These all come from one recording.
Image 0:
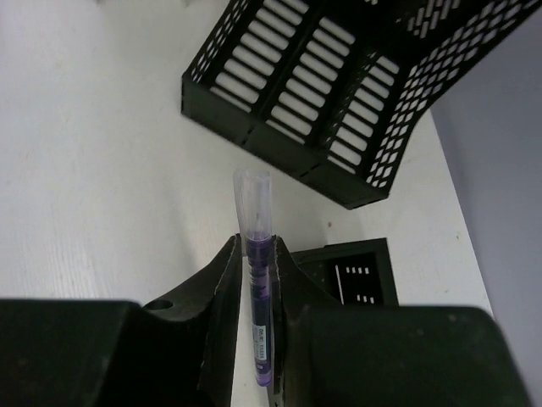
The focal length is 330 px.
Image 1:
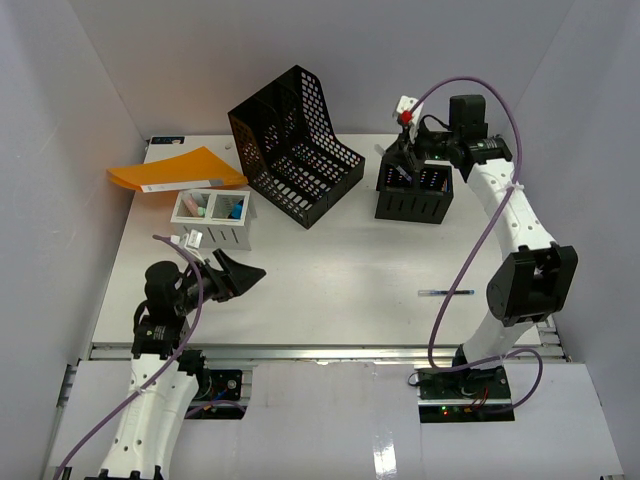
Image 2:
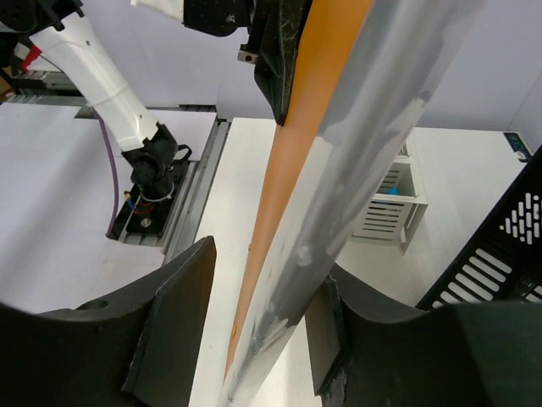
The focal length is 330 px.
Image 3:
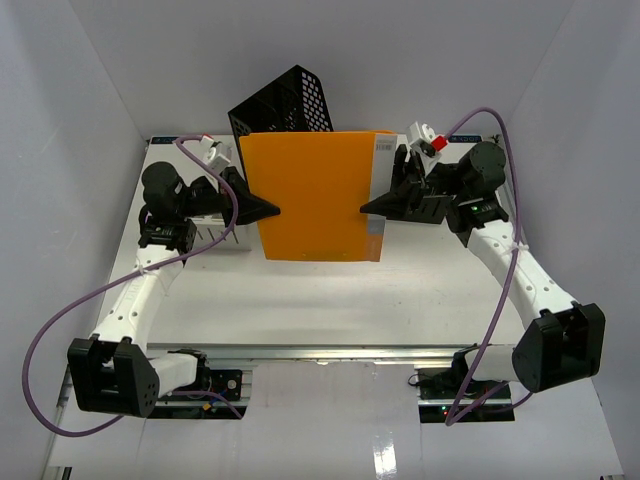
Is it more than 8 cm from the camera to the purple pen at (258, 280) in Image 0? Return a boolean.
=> True
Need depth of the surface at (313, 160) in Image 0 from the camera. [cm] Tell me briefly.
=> Roughly 36.3 cm from the viewpoint.
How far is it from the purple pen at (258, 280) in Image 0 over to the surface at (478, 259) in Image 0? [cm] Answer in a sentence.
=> I'd say 47.9 cm.
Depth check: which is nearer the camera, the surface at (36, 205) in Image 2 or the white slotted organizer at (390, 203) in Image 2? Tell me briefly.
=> Closer: the white slotted organizer at (390, 203) in Image 2
